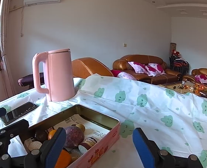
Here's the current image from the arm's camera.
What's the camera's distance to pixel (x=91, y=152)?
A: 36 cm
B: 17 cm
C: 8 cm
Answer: B
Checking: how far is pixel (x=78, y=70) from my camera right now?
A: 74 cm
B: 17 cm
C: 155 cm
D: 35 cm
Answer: C
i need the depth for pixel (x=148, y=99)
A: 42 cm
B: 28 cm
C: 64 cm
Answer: A
